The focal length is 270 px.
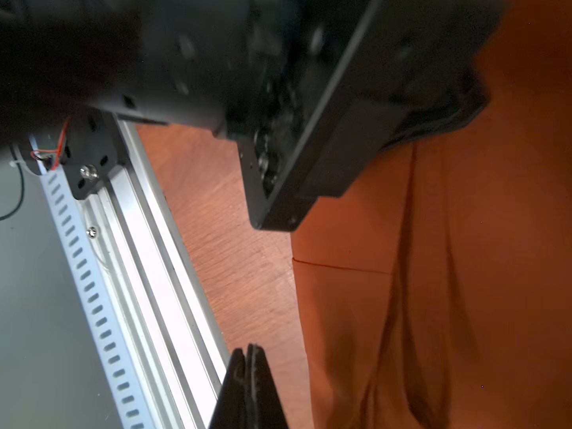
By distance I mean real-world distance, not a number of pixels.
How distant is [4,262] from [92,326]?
156 millimetres

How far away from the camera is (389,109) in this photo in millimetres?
59

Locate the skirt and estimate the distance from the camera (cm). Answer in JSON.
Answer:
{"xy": [540, 267], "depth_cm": 12.9}

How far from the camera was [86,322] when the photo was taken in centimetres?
22.4

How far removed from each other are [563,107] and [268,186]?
0.431 feet

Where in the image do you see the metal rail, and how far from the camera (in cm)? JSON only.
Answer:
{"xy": [146, 275], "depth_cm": 20.0}

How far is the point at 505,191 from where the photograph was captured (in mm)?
131

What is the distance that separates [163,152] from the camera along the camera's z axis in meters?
0.189

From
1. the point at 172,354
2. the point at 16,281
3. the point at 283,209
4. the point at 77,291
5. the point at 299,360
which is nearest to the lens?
the point at 283,209

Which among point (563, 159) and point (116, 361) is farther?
point (116, 361)

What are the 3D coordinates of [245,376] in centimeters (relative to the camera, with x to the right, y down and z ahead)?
(-1.2, 4.5, 7.8)

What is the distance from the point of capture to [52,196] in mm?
230

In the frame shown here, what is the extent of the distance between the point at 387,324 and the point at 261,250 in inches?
3.10

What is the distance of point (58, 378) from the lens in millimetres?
241

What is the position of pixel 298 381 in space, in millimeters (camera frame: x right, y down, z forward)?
(6, 97, 167)

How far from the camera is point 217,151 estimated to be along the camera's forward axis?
0.175 metres

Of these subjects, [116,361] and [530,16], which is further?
[116,361]

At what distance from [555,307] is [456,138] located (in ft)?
0.256

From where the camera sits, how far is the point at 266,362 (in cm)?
8.4
